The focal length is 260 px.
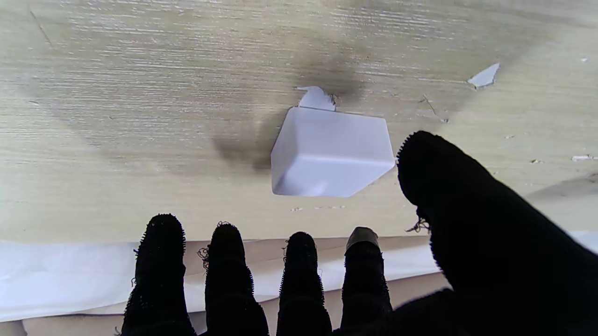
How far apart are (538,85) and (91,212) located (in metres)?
0.408

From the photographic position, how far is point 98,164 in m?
0.187

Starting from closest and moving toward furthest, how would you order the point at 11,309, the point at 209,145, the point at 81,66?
the point at 81,66 → the point at 209,145 → the point at 11,309

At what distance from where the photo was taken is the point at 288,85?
0.400 feet

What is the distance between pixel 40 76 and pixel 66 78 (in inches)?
0.42

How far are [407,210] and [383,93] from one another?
25.4cm

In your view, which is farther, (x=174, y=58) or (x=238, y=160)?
(x=238, y=160)

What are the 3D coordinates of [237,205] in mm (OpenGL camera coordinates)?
(-65, -42, -290)

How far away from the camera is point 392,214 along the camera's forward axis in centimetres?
35.8

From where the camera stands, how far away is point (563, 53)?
10.8 cm

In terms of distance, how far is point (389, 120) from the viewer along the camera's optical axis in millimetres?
149

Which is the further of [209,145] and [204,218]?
[204,218]

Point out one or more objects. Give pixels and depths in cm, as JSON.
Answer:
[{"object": "cap", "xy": [329, 152], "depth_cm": 12.7}]

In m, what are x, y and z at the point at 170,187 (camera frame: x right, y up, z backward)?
(-0.114, -0.018, -0.235)

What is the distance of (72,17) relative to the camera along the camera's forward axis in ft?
0.290

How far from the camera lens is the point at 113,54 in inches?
4.07

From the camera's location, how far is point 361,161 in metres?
0.131

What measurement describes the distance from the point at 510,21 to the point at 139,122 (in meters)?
0.178
